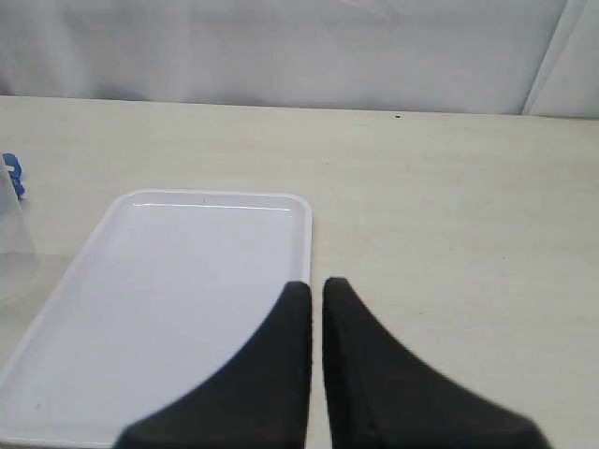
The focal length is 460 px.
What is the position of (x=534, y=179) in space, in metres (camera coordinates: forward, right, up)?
(0.522, 0.265, 0.030)

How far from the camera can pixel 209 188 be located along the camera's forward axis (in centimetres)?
49.9

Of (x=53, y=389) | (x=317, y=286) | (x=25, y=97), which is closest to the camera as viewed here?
(x=53, y=389)

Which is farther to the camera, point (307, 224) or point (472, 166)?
point (472, 166)

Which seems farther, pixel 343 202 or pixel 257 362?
pixel 343 202

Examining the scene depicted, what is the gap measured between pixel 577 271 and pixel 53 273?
0.449 meters

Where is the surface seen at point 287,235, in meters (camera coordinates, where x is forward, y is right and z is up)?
(0.440, -0.010, -0.028)

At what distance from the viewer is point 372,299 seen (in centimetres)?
37.2

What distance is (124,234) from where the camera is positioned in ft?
1.447

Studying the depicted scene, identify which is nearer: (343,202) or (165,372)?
(165,372)

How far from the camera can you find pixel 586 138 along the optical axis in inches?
23.85

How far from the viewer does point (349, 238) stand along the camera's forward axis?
0.432 metres

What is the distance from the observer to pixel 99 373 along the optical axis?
0.322 m

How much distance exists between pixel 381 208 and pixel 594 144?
1.074 feet

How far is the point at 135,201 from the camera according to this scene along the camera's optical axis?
0.476 metres

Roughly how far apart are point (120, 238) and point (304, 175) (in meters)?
0.205

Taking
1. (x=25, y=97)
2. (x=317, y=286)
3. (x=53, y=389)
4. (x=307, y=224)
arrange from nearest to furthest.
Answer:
(x=53, y=389)
(x=317, y=286)
(x=307, y=224)
(x=25, y=97)

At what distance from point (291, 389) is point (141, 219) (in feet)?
1.388

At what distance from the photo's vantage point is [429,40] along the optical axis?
599mm

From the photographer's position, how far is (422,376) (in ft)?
0.231

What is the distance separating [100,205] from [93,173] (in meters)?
0.067

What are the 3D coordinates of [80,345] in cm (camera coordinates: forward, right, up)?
(34.0, -15.9, -10.2)

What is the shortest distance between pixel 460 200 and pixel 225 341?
0.936ft
